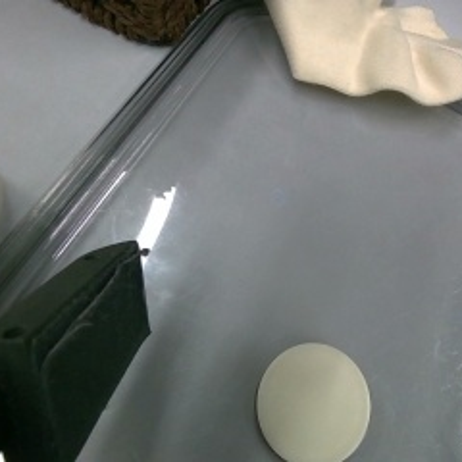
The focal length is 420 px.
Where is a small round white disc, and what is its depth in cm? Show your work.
Pixel: (314, 407)
Opposite edges: (256, 402), (368, 402)
Size in pixels = 368 - 256 = 112 px
True size ≈ 3.5 cm
Depth = focal length * true size / size in pixels = 420 * 3.5 / 112 = 13.1 cm
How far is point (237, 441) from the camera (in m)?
0.12
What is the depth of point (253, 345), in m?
0.13
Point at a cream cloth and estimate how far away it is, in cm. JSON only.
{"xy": [364, 47], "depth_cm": 17.7}
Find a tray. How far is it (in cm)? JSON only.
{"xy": [339, 216], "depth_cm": 15.6}
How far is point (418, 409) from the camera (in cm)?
13.7
